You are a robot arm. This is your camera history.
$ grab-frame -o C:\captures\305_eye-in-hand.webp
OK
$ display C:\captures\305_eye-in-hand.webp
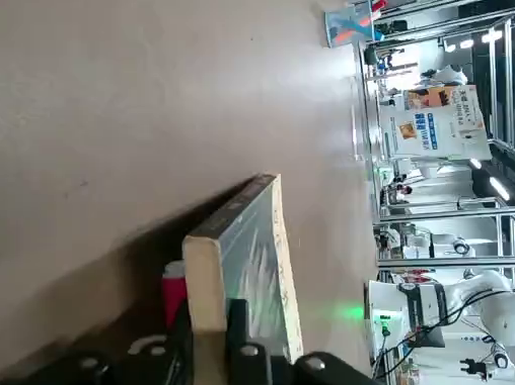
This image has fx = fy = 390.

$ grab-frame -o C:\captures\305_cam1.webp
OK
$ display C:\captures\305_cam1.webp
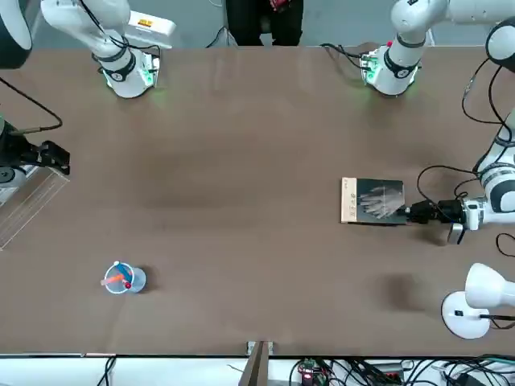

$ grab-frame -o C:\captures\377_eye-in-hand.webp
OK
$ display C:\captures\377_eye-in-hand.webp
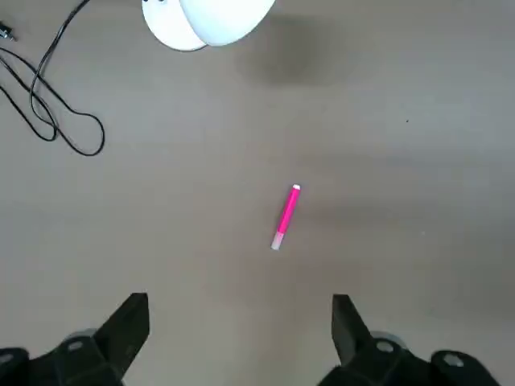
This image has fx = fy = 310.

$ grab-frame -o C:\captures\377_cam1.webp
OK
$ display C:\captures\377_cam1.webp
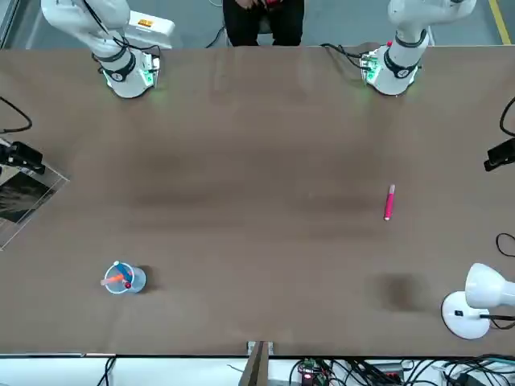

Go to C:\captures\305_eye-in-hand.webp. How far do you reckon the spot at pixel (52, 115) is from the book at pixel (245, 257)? 0.093 m
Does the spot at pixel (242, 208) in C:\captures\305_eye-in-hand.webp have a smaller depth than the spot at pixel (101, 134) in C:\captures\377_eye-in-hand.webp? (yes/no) yes
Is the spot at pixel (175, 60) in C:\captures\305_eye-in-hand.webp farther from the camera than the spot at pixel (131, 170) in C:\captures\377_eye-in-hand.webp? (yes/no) no
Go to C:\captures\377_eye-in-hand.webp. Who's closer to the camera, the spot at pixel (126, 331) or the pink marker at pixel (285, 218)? the spot at pixel (126, 331)
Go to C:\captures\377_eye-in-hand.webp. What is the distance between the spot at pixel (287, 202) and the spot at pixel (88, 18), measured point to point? 0.477 m
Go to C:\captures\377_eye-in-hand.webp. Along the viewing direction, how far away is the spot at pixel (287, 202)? 0.596 m
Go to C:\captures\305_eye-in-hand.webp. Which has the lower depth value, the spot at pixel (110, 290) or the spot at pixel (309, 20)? the spot at pixel (110, 290)
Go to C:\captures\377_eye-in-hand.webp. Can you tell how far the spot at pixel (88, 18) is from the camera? 0.533 m
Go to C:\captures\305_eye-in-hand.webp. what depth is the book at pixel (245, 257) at 0.168 m
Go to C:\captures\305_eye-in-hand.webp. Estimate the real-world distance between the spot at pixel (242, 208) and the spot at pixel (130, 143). 0.056 m
